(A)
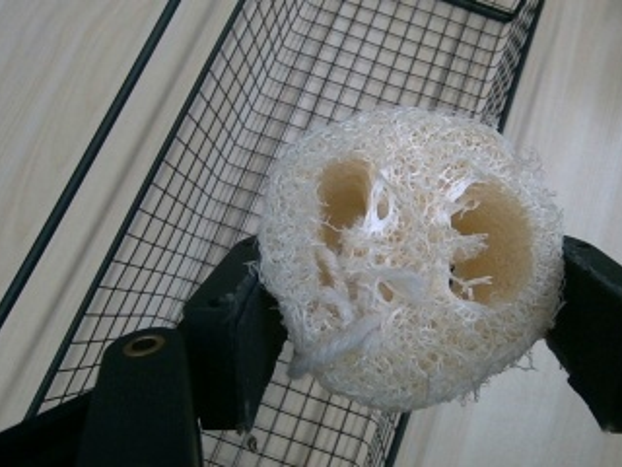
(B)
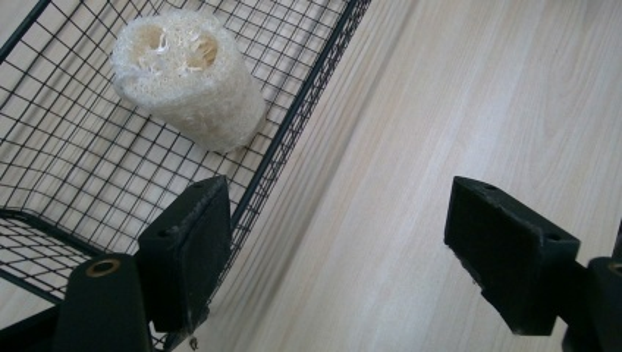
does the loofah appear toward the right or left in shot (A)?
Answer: right
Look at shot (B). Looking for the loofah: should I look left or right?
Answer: left
